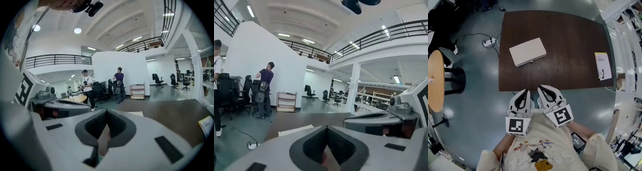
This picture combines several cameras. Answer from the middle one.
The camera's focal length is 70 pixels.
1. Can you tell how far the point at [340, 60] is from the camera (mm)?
The point at [340, 60] sits about 3552 mm away.
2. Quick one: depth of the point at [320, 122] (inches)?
About 26.1 in.
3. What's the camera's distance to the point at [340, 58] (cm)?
That's 360.3 cm.
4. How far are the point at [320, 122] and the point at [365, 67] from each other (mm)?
I'd say 3972 mm.
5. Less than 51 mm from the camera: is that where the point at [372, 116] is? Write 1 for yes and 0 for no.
0
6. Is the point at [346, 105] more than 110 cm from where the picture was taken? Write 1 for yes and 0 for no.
1
